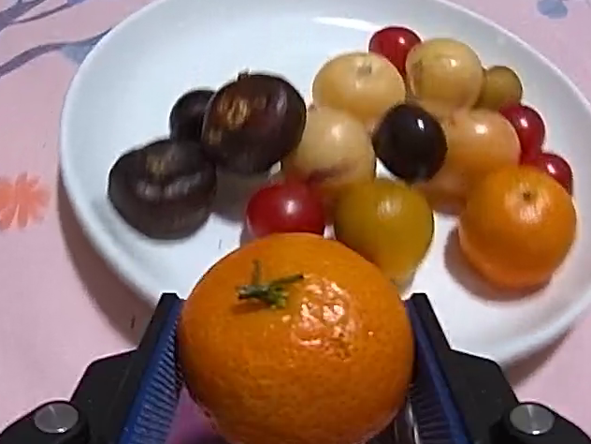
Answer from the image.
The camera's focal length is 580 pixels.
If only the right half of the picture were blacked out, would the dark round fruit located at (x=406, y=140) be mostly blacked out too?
yes
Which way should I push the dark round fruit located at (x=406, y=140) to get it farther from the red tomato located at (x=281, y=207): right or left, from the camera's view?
right
